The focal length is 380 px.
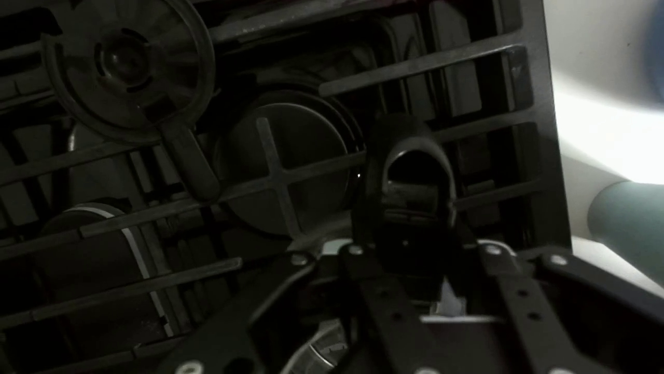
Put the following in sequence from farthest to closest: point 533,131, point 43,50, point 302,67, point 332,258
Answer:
point 302,67 > point 533,131 > point 43,50 > point 332,258

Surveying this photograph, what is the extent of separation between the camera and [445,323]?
0.095m

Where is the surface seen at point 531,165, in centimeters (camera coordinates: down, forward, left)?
(-1.7, 28.0, -14.5)

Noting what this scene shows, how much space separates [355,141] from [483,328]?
237mm

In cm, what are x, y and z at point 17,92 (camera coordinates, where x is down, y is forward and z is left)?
(-6.4, 25.2, 20.8)

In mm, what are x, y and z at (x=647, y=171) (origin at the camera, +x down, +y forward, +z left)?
(-15, 313, -257)

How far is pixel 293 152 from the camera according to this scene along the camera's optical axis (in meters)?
0.310

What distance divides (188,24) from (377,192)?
0.164 metres

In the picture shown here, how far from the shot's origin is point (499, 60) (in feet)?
0.882

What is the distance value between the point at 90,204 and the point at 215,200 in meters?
0.135

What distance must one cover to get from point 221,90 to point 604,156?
0.315 metres

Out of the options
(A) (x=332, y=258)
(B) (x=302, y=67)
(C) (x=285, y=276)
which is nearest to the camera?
(C) (x=285, y=276)

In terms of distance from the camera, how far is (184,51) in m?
0.238

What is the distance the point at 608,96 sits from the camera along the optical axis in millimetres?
301

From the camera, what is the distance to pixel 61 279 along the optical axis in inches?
12.56

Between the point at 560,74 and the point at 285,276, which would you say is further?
the point at 560,74

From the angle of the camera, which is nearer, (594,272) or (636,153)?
(594,272)

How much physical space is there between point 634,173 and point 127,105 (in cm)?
38.7

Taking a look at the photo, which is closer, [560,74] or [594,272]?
[594,272]

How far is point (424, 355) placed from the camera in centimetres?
7.4

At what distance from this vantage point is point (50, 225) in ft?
1.000

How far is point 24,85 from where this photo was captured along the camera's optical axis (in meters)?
0.250

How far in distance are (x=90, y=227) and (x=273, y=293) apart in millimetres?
230
